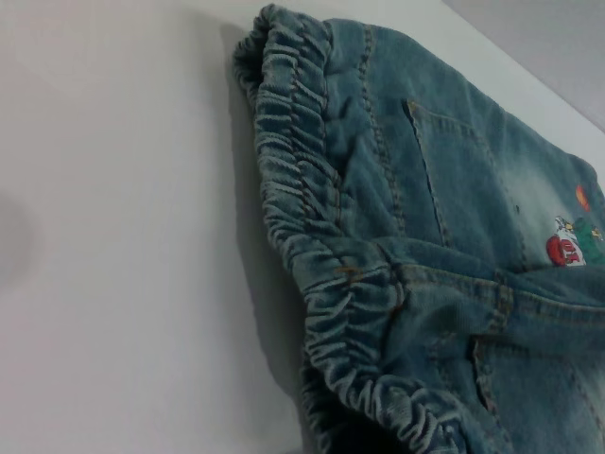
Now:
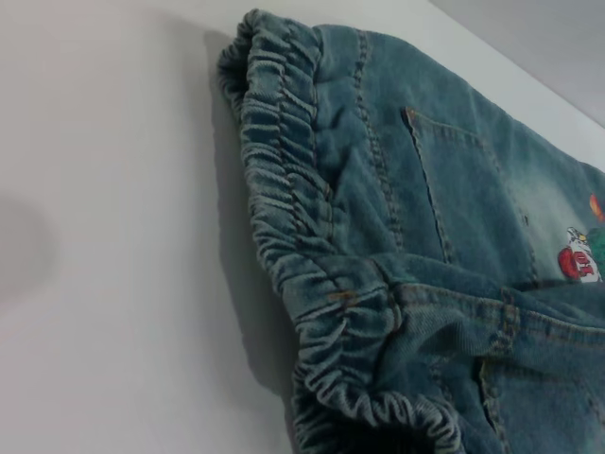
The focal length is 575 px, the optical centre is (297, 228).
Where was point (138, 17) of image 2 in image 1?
out of view
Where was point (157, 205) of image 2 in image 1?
[189, 155]
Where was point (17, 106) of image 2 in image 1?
[71, 57]
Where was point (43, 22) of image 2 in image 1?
out of view
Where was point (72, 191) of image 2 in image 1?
[118, 135]
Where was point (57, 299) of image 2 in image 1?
[107, 226]
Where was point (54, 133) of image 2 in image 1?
[102, 84]
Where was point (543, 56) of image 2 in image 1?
[536, 51]
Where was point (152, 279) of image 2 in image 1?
[186, 218]
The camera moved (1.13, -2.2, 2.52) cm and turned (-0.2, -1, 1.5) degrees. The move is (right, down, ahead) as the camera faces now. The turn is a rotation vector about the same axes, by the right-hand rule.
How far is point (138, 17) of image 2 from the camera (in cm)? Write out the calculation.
Same point in image 1: out of view, so can't triangulate
Depth: about 24.8 cm
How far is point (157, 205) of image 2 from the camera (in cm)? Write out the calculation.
Same point in image 1: (189, 155)
Lens distortion: small
Without the rotation = (189, 155) rotated by (0.2, 1, -1.5) degrees = (197, 156)
Parallax in y = 156 - 205 = -49 px
Pixels from centre = 156 - 228 = -72 px
Depth = (focal length * move down - pixels from centre * move ahead) / parallax = (575 * (-2.2) - (-72) * 2.52) / (-49) = (-1265 - (-181.44)) / (-49) = -1083.56 / (-49) = 22.1 cm
